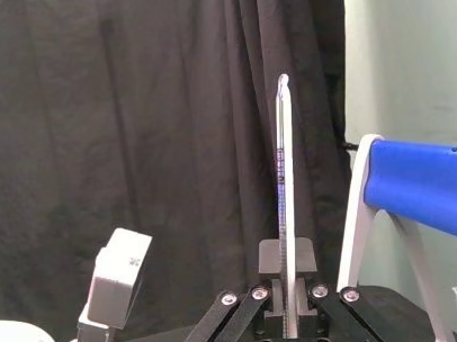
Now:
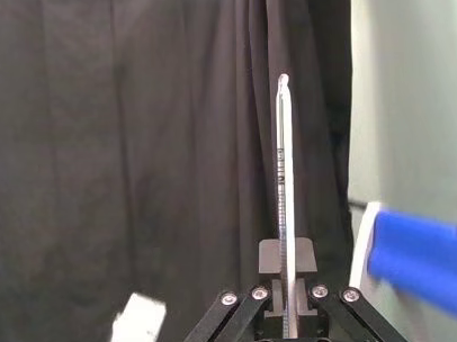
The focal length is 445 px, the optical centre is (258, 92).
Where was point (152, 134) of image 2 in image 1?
[145, 88]
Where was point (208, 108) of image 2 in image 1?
[200, 58]
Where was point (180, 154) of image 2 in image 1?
[175, 106]
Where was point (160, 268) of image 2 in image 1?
[163, 219]
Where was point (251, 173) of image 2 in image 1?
[247, 120]
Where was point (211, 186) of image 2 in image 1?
[207, 136]
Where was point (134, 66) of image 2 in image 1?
[121, 20]
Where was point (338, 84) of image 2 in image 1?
[331, 26]
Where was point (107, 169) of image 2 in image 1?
[102, 126]
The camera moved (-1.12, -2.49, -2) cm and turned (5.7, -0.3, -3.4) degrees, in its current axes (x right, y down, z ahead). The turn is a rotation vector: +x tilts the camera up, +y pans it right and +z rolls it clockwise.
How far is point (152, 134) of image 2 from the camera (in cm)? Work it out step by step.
Same point in image 1: (145, 88)
Lens distortion: small
Without the rotation = (145, 88) rotated by (-5.7, 0.3, 3.4) degrees = (146, 126)
Disparity in y = 126 - 134 = -8 px, too small to triangulate
Depth ≈ 117.4 cm
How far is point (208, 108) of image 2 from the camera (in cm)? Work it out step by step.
Same point in image 1: (200, 58)
Lens distortion: small
Without the rotation = (200, 58) rotated by (-5.7, 0.3, 3.4) degrees = (203, 99)
Disparity in y = 99 - 108 = -9 px, too small to triangulate
Depth ≈ 116.8 cm
